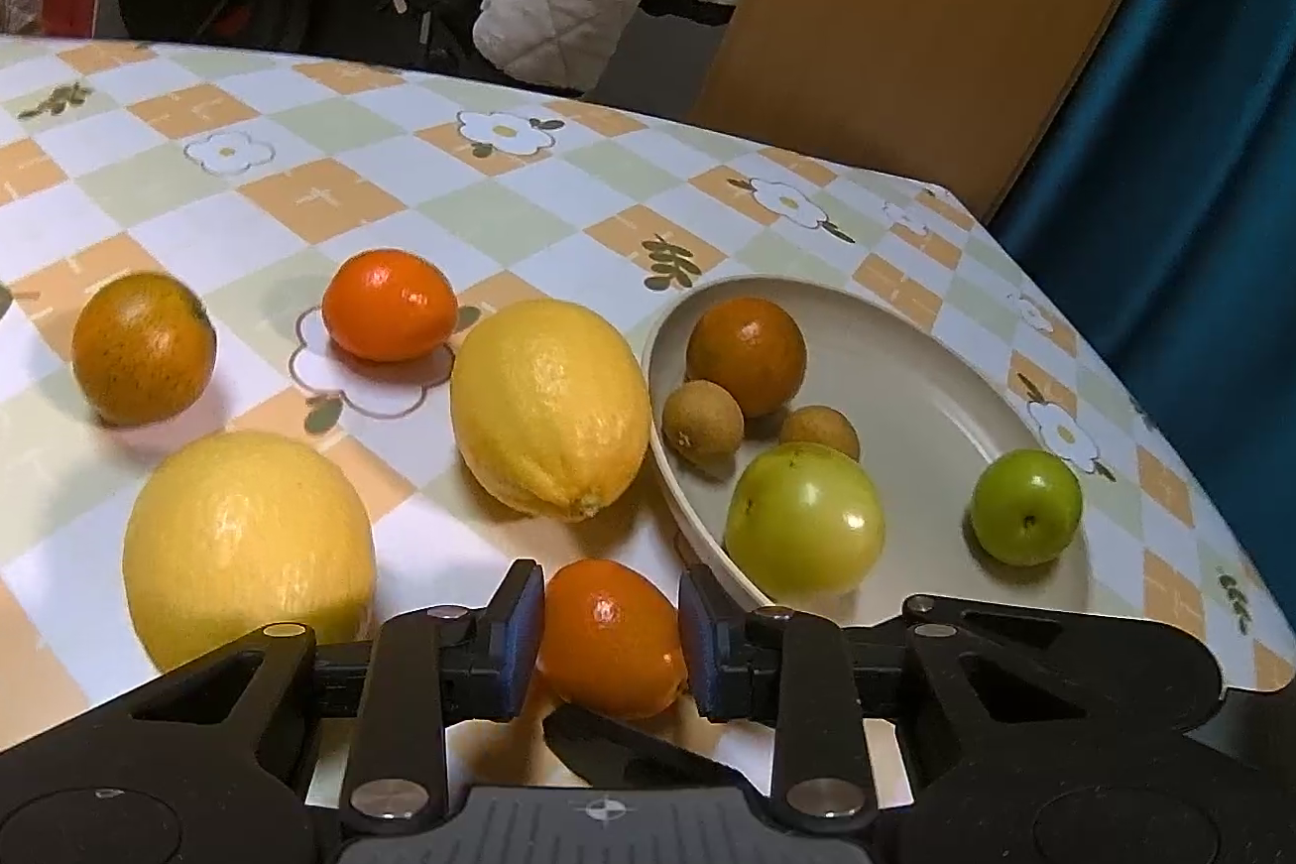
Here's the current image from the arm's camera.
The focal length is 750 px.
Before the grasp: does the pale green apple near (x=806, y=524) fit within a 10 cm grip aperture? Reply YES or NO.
YES
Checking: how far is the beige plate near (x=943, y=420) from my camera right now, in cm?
That's 31.5 cm.
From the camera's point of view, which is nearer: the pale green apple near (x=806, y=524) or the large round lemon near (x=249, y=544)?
Closer: the large round lemon
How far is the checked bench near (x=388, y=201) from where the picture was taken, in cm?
31.1 cm or so.
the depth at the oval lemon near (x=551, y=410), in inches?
Depth: 7.4 in.
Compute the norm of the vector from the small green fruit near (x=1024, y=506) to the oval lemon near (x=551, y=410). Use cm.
About 18.0 cm, straight-line.
